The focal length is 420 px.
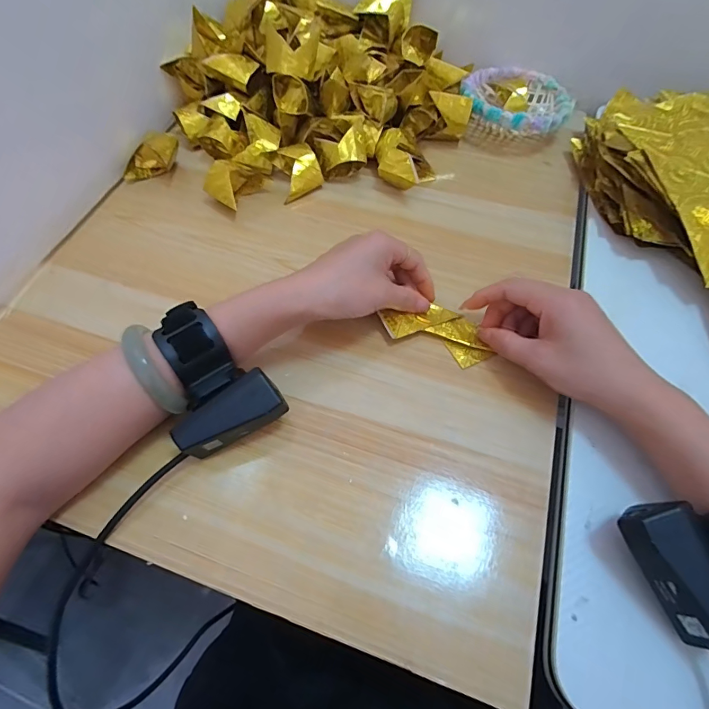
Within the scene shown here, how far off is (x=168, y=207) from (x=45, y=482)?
0.29 meters

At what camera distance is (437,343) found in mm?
332

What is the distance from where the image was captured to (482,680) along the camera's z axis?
0.22 m

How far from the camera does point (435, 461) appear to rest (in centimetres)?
28.6

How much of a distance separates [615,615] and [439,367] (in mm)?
181

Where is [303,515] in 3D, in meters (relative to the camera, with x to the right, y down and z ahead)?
(-0.033, 0.104, 0.266)

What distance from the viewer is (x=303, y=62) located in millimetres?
432

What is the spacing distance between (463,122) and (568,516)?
0.40 m

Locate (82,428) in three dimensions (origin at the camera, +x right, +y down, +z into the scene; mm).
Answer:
(-158, 44, 239)

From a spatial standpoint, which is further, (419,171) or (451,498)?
(419,171)

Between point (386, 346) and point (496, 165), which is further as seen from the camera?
point (496, 165)

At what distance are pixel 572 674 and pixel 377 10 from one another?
0.59 meters

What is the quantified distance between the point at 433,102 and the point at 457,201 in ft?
0.36

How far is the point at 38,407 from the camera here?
0.23 metres

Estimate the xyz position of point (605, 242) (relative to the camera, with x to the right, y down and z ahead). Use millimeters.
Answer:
(231, -103, 388)

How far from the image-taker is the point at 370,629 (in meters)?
0.23

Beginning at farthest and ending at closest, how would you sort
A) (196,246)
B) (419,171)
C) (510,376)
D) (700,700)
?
(419,171) → (196,246) → (510,376) → (700,700)

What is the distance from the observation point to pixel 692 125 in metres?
0.38

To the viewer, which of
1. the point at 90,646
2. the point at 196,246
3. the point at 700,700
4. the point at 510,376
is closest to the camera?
the point at 700,700

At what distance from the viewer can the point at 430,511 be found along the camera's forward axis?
10.57 inches

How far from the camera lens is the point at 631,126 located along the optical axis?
392 mm

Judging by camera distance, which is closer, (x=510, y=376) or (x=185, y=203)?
(x=510, y=376)
